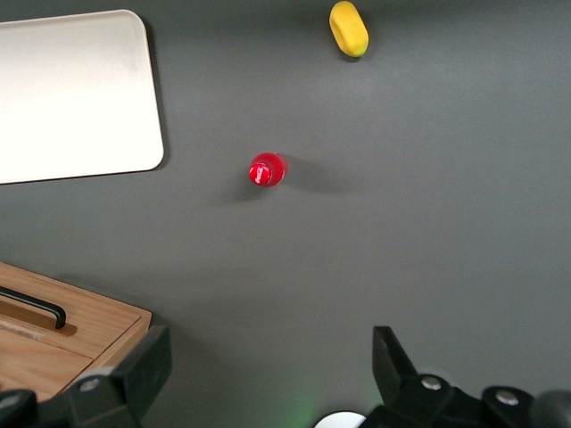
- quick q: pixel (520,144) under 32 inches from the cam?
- yes
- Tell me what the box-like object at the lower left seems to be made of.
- It seems to be made of wood.
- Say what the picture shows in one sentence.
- A grey surface holds a white tray-like object, a small red bottle-shaped object, a yellow object and a wooden box with a black handle, with black gripper parts along the bottom edge.
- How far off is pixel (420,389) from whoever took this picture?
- Somewhere near 3.7 inches.
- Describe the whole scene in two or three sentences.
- A plain grey surface fills most of the view, with a white rounded-corner panel at the upper left and a yellow oblong object near the top. A small shiny red object lies near the middle, and a wooden box or drawer with a black handle sits at the lower left. Black gripper parts reach in from the bottom, with part of a white round object between them.
